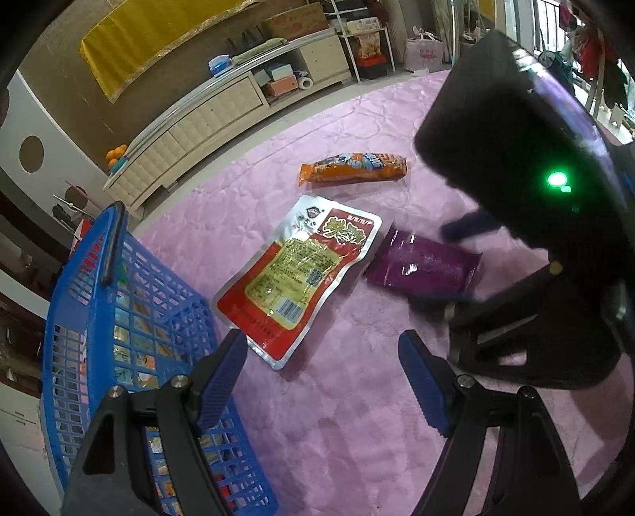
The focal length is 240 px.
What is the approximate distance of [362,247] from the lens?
0.611ft

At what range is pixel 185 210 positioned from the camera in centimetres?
30.6

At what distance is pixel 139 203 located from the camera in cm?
122.0

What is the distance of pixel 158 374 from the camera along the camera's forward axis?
0.322 ft

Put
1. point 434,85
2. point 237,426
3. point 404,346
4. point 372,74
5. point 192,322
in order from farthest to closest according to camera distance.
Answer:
point 372,74, point 434,85, point 192,322, point 237,426, point 404,346

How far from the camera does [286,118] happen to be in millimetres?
1205

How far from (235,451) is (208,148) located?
1491 millimetres

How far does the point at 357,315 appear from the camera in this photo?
168 millimetres

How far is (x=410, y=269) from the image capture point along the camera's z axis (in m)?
0.16

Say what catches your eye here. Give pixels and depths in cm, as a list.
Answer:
- pink tablecloth [357, 437]: 12.9 cm
- orange pack [353, 169]: 20.8 cm
- red pouch [298, 274]: 18.9 cm
- blue basket [131, 318]: 9.6 cm

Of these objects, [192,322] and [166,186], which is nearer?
[192,322]

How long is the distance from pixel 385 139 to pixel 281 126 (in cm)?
116.2

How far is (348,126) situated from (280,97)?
4.184 feet

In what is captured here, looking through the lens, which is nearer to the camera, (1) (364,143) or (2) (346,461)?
(2) (346,461)

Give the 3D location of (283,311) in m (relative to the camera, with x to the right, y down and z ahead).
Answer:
(-0.028, 0.033, 0.177)

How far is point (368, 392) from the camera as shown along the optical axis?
0.14 m

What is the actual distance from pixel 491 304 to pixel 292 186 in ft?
0.72

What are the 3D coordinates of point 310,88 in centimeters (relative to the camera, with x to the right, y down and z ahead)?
(-6.5, -108.3, 119.4)
